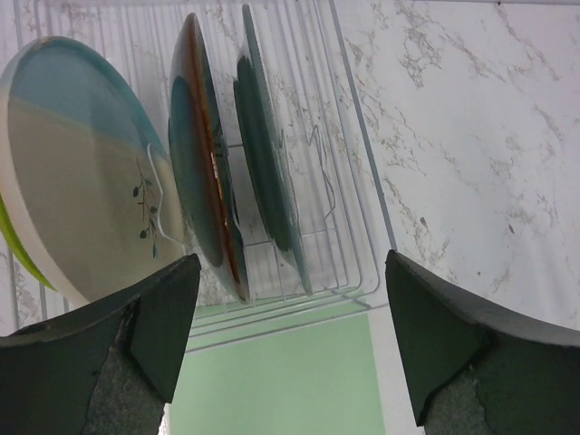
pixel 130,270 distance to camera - 10.4 inches
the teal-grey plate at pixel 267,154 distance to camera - 7.5 inches
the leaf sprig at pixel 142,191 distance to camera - 12.4 inches
